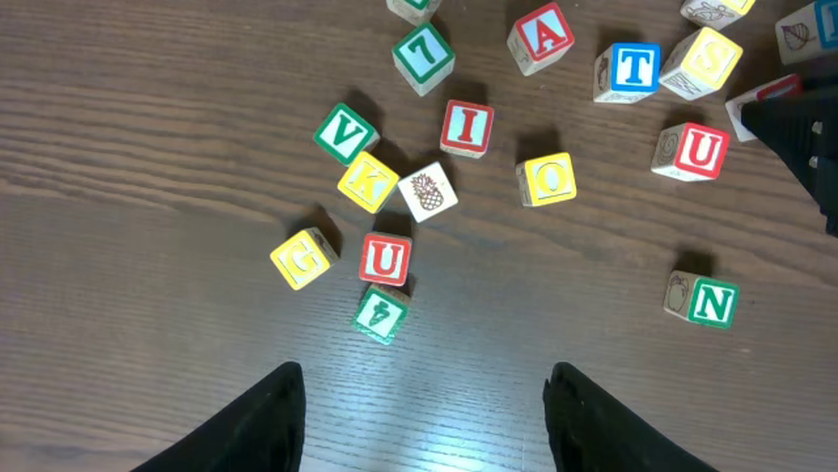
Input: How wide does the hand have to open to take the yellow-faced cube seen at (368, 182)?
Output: 32 mm
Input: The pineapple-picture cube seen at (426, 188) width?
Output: 30 mm
